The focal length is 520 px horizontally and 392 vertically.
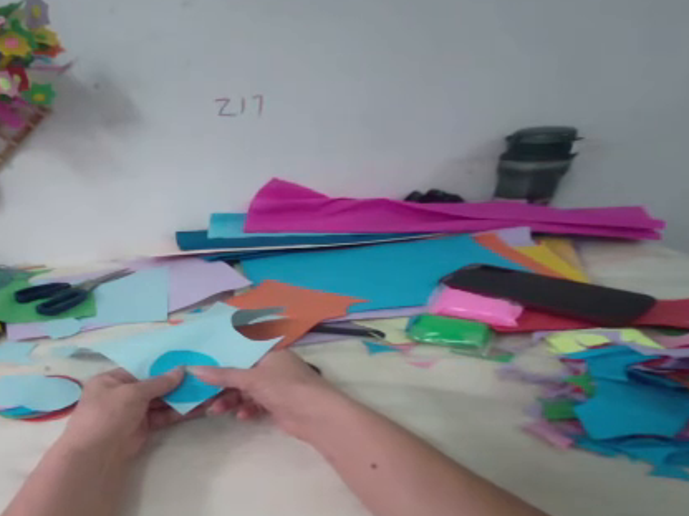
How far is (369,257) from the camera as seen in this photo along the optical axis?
2.444 feet

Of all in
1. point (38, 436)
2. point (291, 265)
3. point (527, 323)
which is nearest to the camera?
point (38, 436)

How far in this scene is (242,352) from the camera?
1.312 feet

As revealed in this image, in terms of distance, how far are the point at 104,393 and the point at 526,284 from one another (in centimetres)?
47.1

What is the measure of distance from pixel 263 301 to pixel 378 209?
29.1 cm

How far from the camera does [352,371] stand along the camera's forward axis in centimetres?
49.3

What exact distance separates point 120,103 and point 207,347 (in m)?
0.496

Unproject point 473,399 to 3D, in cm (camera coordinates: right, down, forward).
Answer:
(9.9, 15.3, 46.8)

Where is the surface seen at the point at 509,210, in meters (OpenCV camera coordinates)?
(0.201, -0.076, 0.862)

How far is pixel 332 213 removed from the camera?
82.0 cm

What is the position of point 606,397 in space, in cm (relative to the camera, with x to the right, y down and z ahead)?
(16.7, 13.0, 43.0)

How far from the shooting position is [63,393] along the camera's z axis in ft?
1.311

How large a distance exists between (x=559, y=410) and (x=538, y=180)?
543mm

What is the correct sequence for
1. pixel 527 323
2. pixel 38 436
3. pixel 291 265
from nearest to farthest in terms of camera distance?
pixel 38 436
pixel 527 323
pixel 291 265

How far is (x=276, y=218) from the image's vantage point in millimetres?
809

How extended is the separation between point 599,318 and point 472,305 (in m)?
0.103

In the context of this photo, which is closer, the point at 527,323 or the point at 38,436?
the point at 38,436

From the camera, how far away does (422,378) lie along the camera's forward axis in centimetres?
49.1

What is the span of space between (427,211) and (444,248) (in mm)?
91

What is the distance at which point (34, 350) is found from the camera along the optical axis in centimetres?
47.6

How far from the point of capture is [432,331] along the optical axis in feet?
1.804

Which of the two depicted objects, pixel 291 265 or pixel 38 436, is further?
pixel 291 265
